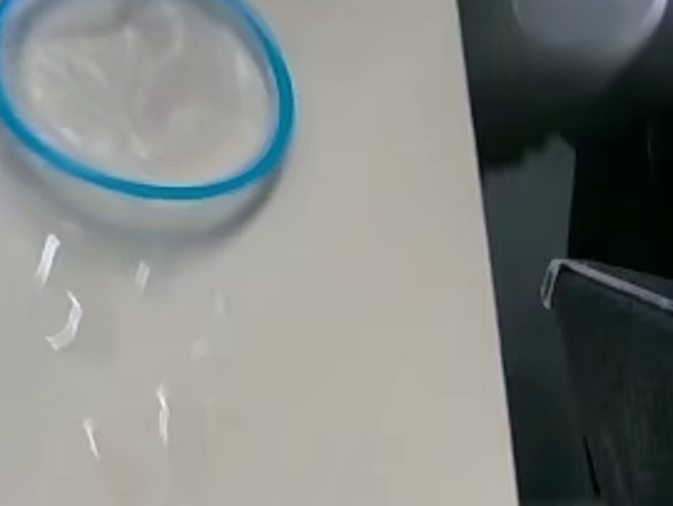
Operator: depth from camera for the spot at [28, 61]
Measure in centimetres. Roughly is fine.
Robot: 23
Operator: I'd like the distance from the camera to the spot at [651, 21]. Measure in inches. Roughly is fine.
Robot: 16
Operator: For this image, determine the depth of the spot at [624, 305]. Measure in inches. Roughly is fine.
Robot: 3
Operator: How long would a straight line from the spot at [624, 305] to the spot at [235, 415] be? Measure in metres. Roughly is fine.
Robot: 0.13
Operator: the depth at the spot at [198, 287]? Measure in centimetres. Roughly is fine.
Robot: 22
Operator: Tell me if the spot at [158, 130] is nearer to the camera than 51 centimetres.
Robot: Yes.
